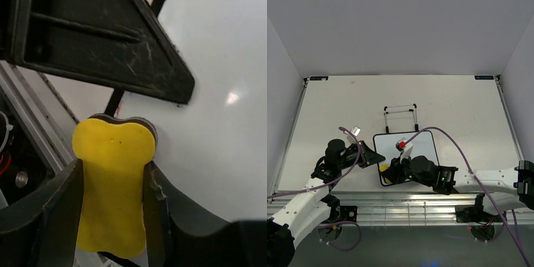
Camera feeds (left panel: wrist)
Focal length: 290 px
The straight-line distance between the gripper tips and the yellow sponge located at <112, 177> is 1.0 centimetres.
